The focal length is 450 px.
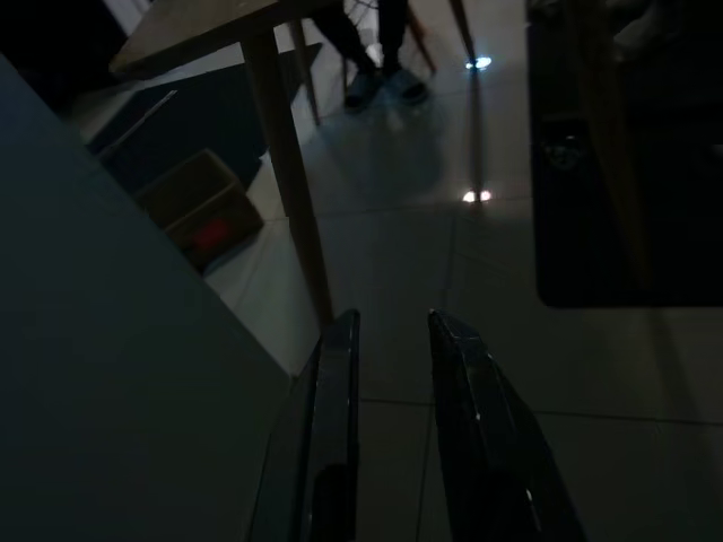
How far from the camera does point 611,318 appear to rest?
36.01 inches

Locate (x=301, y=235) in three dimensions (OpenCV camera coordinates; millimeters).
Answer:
(-105, -61, 775)

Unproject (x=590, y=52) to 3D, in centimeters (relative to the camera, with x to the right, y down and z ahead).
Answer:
(30.6, -29.6, 61.2)

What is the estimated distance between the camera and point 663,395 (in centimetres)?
81.4

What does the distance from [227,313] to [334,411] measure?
2.581 feet

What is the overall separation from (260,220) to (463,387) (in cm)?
140.2

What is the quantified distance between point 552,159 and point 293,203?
0.820 meters

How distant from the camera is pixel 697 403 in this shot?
0.795 meters

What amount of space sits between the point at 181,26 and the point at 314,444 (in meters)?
0.577

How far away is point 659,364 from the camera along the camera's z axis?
0.845 m

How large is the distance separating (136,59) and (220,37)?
9.7 cm

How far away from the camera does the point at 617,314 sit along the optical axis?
3.013 feet

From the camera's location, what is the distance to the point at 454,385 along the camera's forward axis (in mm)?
84

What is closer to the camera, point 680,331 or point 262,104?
point 262,104

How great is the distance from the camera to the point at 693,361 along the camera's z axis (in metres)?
0.833

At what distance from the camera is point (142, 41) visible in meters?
0.527

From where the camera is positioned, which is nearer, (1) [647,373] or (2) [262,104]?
(2) [262,104]

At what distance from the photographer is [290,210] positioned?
0.740m

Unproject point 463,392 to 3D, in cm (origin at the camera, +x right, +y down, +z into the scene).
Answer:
(1.8, 2.1, 8.0)

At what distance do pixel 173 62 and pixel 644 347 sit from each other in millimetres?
915
